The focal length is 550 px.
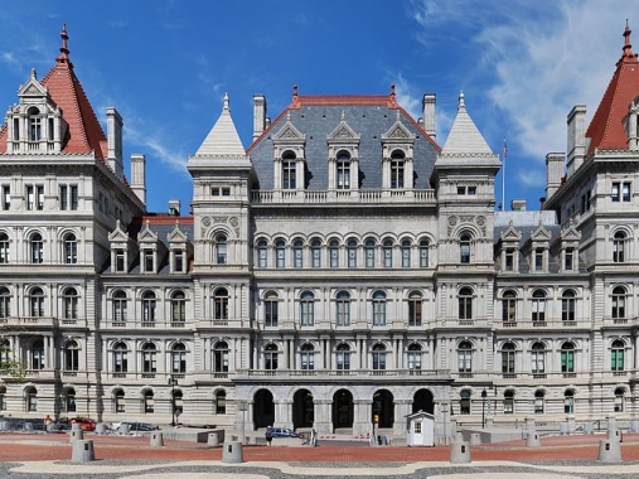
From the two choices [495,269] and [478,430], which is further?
[495,269]

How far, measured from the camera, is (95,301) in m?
50.7

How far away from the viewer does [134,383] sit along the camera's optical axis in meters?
50.7

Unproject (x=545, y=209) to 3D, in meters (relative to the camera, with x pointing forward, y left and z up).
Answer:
(62.07, -25.96, 3.41)

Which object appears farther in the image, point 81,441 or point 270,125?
point 270,125

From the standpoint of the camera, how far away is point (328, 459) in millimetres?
27045

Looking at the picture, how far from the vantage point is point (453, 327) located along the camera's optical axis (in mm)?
48043

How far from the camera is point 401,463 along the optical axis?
25010 millimetres

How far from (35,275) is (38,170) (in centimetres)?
926

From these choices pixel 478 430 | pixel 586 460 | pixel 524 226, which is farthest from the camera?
pixel 524 226

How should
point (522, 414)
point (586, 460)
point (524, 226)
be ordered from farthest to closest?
point (524, 226) > point (522, 414) > point (586, 460)

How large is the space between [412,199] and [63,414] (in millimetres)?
36251

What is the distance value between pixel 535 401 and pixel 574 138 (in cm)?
2681

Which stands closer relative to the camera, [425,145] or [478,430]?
[478,430]

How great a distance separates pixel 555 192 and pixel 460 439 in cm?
4183

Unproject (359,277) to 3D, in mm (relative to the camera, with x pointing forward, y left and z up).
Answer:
(49937, -3701, -3493)

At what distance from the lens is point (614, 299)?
48151 millimetres

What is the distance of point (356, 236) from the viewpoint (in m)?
50.3

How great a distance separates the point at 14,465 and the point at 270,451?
1271 centimetres

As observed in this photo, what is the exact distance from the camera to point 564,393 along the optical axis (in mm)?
48480

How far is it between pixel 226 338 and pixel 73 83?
29.5 metres

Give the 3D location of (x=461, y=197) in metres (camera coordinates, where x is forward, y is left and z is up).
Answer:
(48.59, -12.74, 3.77)

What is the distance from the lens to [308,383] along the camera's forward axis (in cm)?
4605
